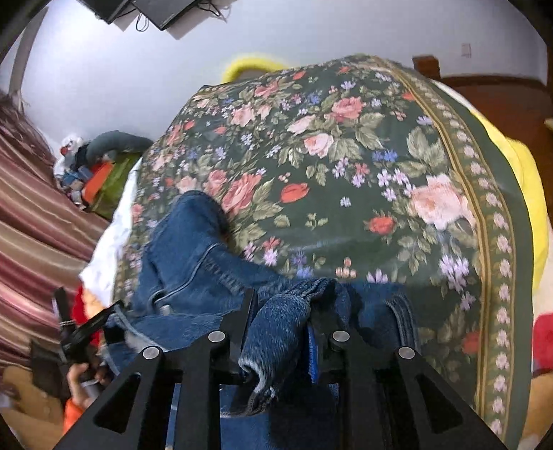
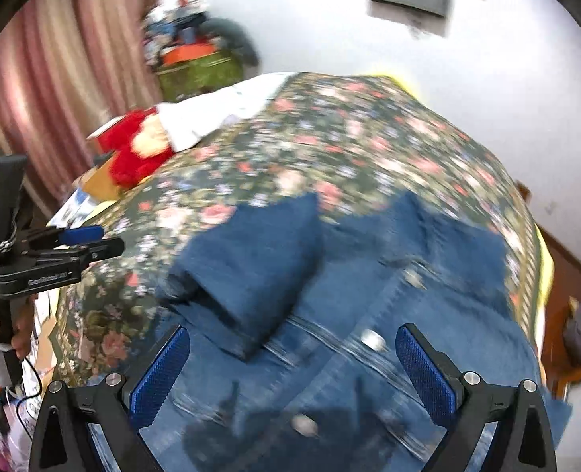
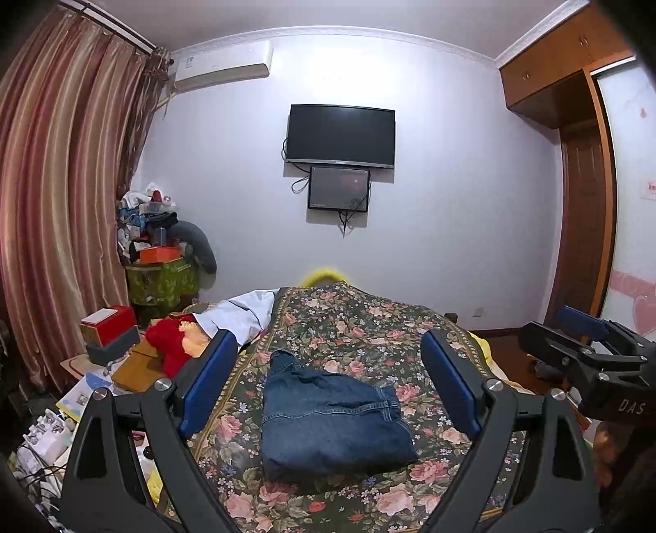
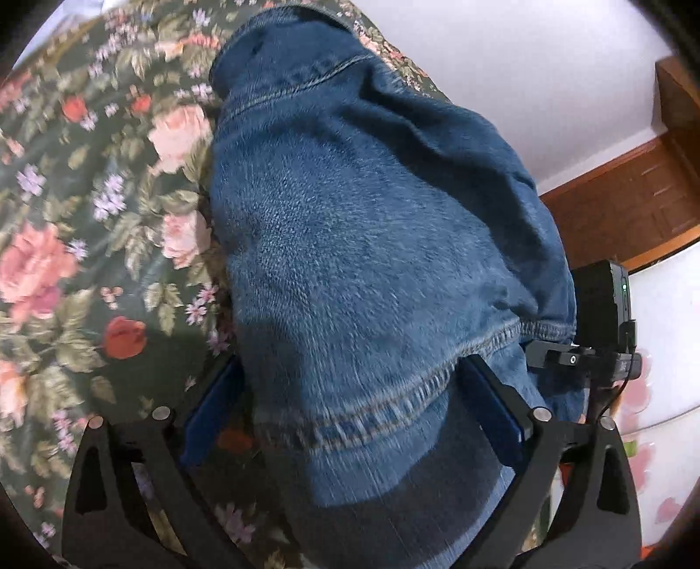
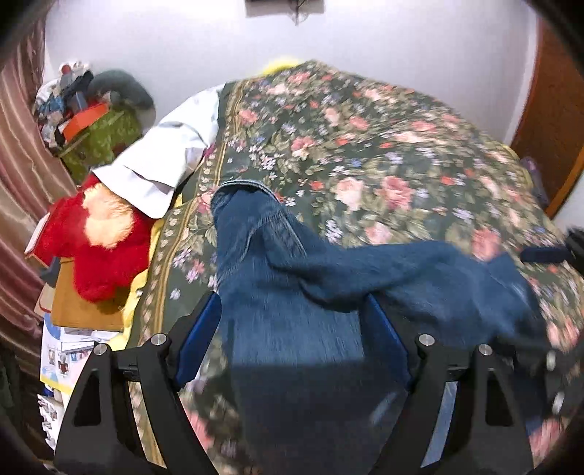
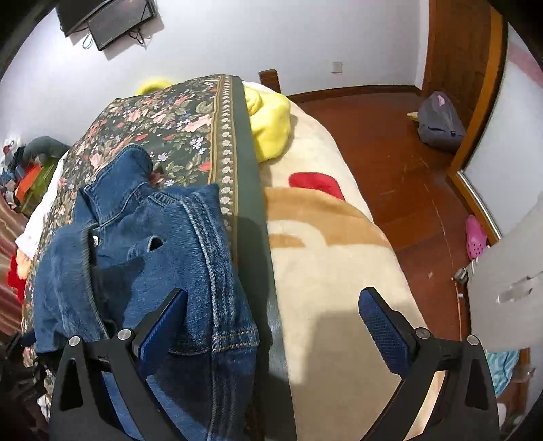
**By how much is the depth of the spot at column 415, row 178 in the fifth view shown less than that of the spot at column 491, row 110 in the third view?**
1237 mm

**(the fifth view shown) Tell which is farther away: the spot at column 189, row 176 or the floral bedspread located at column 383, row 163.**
The spot at column 189, row 176

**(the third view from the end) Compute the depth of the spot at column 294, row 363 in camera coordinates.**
85 mm

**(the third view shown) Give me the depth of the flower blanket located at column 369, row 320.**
965 mm

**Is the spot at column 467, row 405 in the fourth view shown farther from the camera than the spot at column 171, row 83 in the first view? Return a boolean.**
False

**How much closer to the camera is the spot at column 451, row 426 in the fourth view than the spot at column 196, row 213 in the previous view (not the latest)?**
183 mm

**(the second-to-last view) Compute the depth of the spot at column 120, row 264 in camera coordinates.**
283 mm

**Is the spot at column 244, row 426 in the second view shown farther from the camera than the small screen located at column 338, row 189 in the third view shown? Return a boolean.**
False

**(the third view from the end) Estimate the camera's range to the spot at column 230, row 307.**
142 mm

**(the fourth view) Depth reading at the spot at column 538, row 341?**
147 mm

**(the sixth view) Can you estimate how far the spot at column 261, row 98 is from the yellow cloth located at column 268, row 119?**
72 mm

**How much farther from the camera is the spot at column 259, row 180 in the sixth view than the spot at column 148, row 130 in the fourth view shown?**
121 mm

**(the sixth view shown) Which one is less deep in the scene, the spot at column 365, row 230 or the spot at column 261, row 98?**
The spot at column 365, row 230

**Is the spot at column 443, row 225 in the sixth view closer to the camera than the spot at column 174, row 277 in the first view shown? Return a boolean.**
False

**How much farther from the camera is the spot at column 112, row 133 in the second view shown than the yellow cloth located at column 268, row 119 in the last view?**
196 mm

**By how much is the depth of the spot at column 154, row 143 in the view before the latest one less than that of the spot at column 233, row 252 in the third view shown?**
1417 mm

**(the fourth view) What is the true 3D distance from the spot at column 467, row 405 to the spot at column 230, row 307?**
131 mm

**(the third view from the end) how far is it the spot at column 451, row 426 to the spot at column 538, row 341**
104 mm

